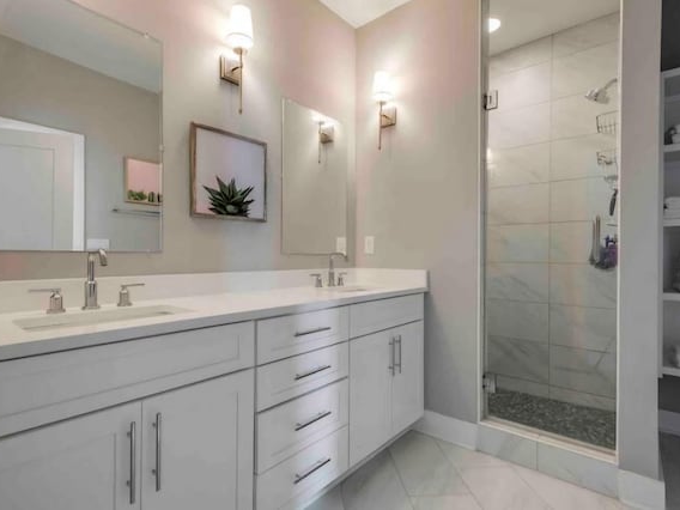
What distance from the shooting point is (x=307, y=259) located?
85.1 inches

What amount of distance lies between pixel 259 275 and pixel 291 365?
68cm

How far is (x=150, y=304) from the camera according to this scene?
1372mm

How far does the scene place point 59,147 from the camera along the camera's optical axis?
1232 mm

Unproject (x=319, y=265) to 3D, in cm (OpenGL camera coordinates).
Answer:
(-13, -6, -224)

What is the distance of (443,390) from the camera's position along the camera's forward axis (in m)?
2.09

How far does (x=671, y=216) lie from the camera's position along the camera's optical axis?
1.70 metres

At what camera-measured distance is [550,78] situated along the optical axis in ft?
7.94

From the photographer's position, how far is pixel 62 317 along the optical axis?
1.12m

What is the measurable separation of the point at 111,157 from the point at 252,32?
2.99 ft

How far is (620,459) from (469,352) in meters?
0.72

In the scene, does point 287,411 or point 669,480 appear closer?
point 287,411

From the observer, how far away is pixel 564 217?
228 cm

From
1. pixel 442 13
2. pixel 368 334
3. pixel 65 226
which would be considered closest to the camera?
pixel 65 226

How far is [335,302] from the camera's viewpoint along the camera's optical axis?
4.85ft

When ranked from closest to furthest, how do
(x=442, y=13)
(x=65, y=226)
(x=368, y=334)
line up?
1. (x=65, y=226)
2. (x=368, y=334)
3. (x=442, y=13)

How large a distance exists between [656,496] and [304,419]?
57.0 inches

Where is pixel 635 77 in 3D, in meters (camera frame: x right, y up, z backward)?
(1.22, 0.73, -1.55)

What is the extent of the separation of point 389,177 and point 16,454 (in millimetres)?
2068

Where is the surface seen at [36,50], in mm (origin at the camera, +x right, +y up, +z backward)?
(-1019, 685, -1191)

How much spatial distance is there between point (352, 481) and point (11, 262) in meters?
1.60

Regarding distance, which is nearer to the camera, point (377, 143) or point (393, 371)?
point (393, 371)

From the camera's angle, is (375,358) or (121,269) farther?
(375,358)
